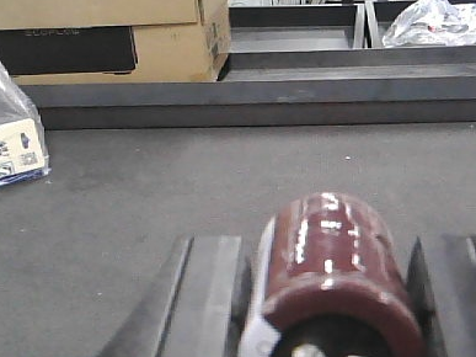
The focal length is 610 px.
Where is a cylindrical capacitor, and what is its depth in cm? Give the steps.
Location: (332, 348)
Edges: (249, 311), (411, 311)
Size in pixels = 411 − 249 = 162 px
Physical size ≈ 2.4 cm
Distance = focal length × physical size ÷ size in pixels = 610 × 2.4 ÷ 162 = 9.0 cm
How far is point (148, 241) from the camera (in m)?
0.675
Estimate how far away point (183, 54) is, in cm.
94.3
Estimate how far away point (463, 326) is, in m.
0.086
